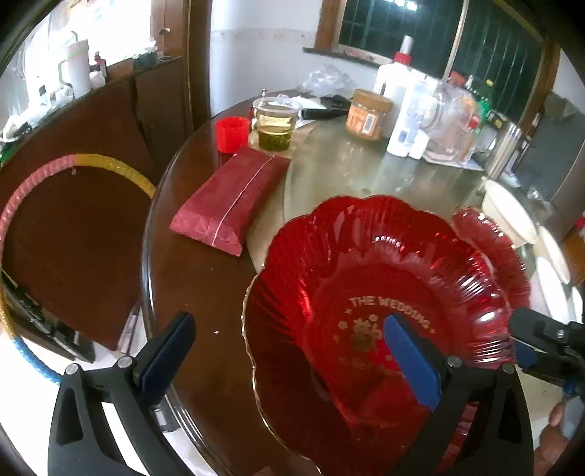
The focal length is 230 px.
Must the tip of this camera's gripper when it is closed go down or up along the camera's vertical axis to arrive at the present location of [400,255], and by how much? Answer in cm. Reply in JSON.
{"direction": "up", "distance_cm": 2.9}

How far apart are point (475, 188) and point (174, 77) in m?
1.392

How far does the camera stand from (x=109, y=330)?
2.210 ft

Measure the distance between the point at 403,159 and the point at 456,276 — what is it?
10.82 inches

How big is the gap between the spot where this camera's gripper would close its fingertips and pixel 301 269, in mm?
28

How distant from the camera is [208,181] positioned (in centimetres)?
24.3

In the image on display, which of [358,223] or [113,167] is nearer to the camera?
[358,223]

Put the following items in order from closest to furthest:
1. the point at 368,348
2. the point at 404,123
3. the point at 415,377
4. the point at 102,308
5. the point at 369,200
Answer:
1. the point at 415,377
2. the point at 368,348
3. the point at 369,200
4. the point at 404,123
5. the point at 102,308

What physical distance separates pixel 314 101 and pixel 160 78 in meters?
0.883

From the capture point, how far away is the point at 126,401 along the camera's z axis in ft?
0.141

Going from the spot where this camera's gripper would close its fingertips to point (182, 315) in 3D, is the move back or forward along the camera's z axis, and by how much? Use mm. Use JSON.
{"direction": "back", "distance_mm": 35}

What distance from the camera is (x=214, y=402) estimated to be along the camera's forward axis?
13.1cm

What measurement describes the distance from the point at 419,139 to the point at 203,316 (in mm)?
413

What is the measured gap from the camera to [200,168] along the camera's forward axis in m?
0.287

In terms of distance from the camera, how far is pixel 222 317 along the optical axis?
0.174 meters

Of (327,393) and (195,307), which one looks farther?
(195,307)

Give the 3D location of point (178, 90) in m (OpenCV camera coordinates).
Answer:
(-0.638, -0.894, 0.934)

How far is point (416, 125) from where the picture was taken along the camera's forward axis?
286mm

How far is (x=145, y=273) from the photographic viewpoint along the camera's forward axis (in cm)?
18.8

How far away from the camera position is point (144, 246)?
0.206m

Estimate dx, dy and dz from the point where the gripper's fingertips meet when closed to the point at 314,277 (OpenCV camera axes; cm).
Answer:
(1.7, -1.5, 2.4)

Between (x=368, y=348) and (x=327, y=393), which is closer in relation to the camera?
(x=327, y=393)

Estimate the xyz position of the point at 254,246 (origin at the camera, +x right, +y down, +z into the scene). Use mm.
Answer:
(-34, -2, 215)

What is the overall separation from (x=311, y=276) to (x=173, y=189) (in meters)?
0.218

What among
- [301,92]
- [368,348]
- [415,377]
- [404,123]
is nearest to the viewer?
[415,377]

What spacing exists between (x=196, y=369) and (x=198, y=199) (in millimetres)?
168

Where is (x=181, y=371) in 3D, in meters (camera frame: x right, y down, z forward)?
(-0.086, 0.097, 0.143)
